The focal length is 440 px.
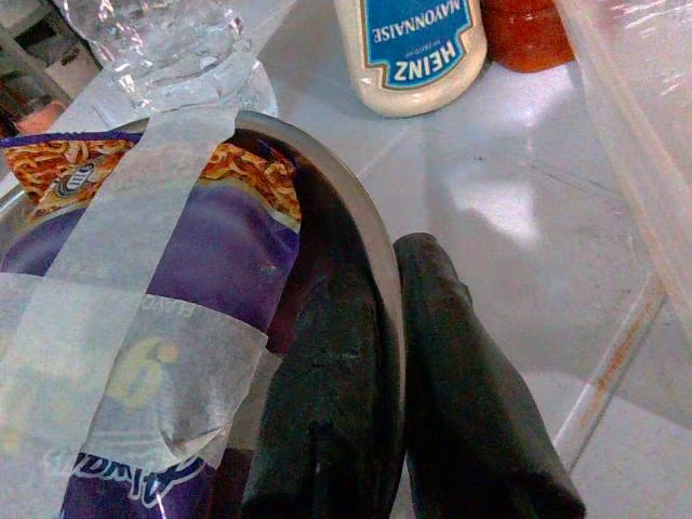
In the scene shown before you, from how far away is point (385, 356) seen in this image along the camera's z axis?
0.072 metres

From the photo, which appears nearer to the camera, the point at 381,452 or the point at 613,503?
the point at 381,452

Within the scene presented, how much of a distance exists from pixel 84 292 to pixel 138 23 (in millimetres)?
112

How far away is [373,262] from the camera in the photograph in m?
0.084

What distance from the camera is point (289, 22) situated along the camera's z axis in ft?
0.972

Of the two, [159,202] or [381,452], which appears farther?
[159,202]

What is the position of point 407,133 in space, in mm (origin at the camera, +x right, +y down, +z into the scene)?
(26, -52, 187)

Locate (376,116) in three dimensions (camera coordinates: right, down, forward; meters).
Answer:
(0.014, -0.063, 0.198)

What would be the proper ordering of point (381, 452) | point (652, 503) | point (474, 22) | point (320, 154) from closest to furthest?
point (381, 452), point (652, 503), point (320, 154), point (474, 22)

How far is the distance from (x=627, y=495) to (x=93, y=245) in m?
0.133

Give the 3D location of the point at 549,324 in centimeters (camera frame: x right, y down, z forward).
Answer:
(5.6, 1.9, 12.0)

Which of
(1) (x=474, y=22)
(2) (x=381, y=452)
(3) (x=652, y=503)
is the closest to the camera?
(2) (x=381, y=452)

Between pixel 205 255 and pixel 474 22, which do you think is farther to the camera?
pixel 474 22

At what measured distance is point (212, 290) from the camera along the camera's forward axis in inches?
3.99

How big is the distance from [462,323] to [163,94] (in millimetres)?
168

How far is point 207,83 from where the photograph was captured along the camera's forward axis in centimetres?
17.8

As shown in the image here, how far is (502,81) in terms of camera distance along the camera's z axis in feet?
0.609

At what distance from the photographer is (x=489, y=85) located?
18.7 centimetres

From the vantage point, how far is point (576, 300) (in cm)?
12.2

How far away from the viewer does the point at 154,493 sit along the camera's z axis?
0.078 metres

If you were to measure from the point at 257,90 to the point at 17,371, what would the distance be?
0.446 feet

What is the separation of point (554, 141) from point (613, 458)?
0.107 metres

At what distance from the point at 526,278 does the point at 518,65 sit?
10.1 cm
